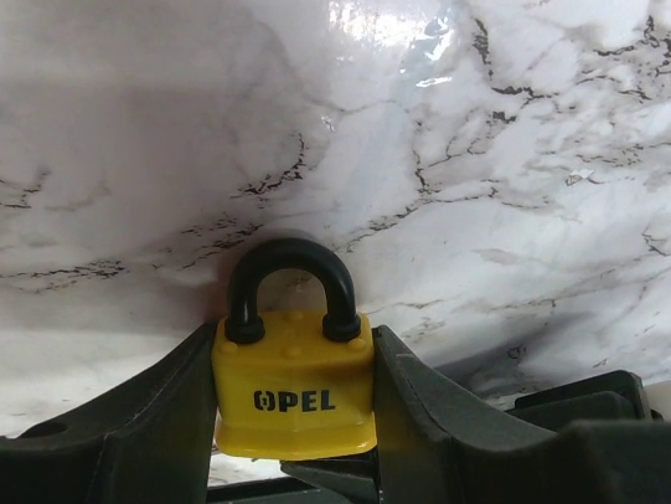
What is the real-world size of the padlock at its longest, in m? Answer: 0.061
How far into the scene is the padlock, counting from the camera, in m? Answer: 0.125
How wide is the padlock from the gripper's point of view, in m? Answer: 0.042
